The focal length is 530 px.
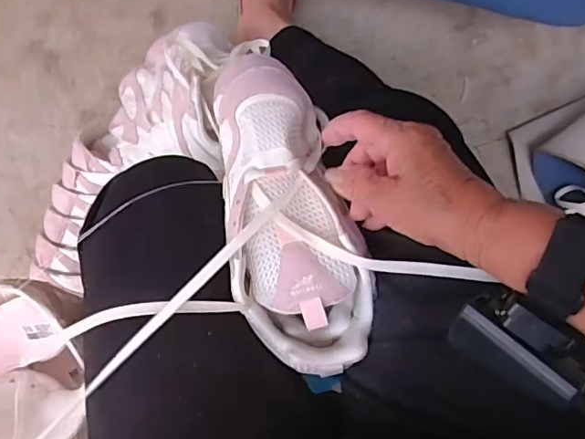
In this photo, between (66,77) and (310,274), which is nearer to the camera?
(310,274)

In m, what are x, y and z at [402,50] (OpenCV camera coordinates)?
(0.166, -0.253, 0.788)

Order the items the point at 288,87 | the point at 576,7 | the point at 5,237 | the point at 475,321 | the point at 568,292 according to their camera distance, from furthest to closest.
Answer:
1. the point at 5,237
2. the point at 576,7
3. the point at 288,87
4. the point at 475,321
5. the point at 568,292

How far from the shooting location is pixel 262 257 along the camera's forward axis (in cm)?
36.8

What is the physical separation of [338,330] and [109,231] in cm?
18.8

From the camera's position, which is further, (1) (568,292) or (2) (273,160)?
(2) (273,160)

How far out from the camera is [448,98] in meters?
0.782

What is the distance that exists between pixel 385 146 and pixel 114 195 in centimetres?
22.1

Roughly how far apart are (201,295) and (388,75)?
554 millimetres

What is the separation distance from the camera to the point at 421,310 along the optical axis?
349mm

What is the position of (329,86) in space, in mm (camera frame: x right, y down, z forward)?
(34, -124, 489)

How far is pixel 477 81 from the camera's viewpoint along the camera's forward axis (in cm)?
78.1

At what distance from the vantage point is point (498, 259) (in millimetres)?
286

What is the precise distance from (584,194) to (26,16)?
0.857m

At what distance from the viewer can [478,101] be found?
782 mm

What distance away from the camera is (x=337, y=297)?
14.52 inches

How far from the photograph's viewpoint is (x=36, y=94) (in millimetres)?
809

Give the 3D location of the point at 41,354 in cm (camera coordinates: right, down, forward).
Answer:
(-22.8, 12.3, 47.8)

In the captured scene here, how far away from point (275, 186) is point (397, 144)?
98 millimetres

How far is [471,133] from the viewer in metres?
0.791

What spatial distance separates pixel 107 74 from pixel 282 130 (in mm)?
529

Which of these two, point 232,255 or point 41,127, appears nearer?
point 232,255

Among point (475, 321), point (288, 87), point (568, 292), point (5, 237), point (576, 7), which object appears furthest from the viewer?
point (5, 237)
